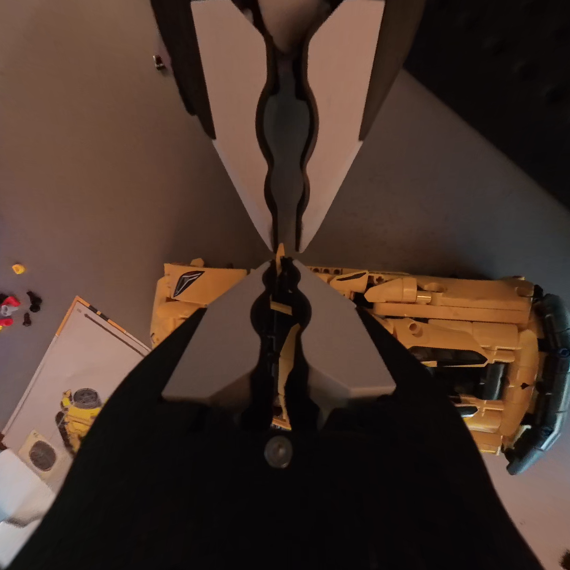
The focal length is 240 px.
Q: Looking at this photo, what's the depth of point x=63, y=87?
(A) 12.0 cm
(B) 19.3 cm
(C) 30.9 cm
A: B
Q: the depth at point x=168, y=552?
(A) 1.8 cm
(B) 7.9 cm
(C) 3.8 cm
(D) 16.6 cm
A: C
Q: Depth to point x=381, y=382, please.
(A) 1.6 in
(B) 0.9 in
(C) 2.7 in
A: C
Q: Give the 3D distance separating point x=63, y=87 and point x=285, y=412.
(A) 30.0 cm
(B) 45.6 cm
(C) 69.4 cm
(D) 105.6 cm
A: A
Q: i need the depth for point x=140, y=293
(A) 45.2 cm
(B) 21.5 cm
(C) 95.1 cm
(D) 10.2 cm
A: B
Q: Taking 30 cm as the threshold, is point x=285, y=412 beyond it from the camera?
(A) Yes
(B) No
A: B
